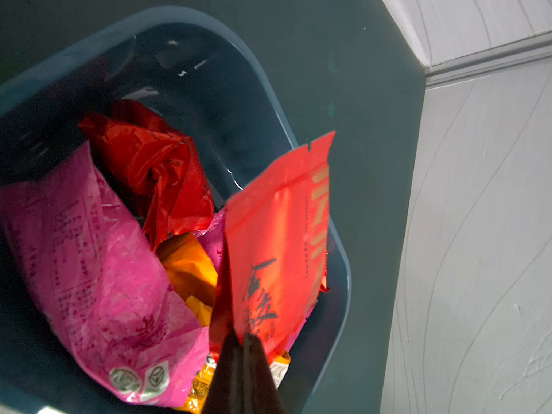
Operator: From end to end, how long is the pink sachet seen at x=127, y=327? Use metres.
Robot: around 0.116 m
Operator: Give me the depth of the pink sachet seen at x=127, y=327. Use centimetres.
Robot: I'd say 10.8 cm.
